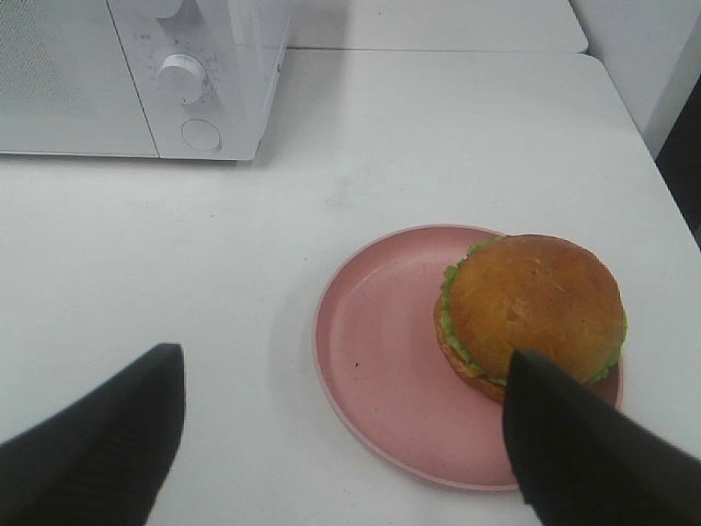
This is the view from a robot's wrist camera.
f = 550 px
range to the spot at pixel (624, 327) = 33.3 cm
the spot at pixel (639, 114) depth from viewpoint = 59.0 cm
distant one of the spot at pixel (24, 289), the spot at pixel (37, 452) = The spot at pixel (24, 289)
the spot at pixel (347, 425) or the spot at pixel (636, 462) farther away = The spot at pixel (347, 425)
